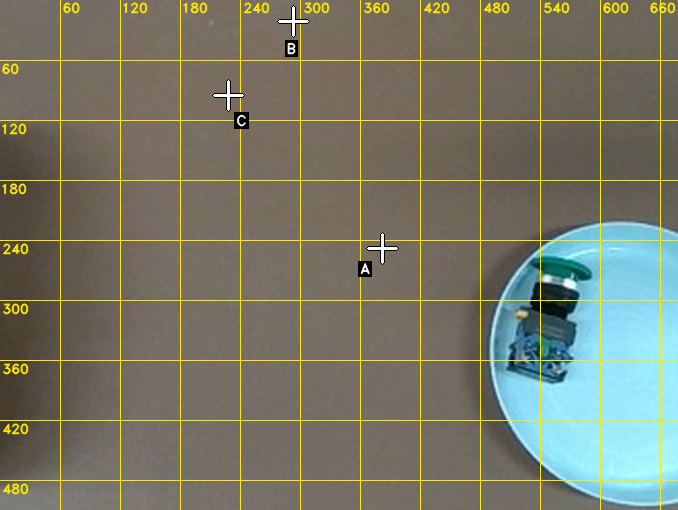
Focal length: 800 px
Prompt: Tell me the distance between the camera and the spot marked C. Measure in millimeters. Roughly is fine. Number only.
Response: 578

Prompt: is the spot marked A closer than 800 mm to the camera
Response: Yes.

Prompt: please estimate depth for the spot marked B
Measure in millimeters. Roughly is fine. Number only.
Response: 594

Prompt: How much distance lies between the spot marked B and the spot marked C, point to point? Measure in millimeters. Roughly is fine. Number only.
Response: 76

